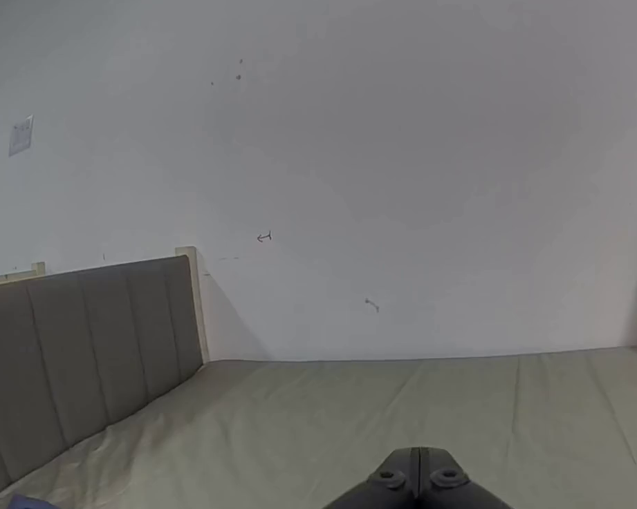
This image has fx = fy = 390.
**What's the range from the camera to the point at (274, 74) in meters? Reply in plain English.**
Approximately 1.215 m.

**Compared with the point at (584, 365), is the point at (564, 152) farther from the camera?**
Yep.

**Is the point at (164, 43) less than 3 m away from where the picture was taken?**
Yep.

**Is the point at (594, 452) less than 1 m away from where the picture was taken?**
Yep.

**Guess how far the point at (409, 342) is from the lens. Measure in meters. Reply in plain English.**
That's 1.143 m.

